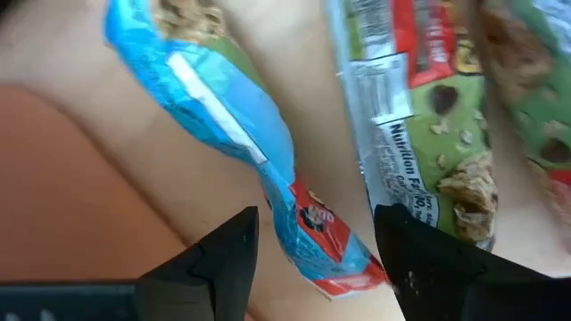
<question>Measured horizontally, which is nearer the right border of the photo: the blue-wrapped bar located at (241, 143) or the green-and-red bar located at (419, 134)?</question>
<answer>The green-and-red bar.</answer>
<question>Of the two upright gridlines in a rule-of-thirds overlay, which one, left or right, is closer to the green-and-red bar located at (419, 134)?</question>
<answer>Right.</answer>
